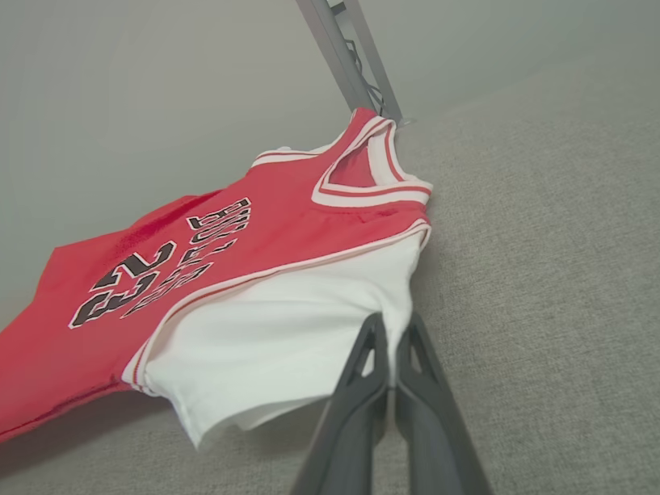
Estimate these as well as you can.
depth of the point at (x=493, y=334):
15.8 centimeters
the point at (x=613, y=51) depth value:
28.9 centimeters
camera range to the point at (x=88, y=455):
22.4 centimeters
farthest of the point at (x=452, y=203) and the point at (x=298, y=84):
The point at (x=298, y=84)
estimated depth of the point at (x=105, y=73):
62.7 centimeters
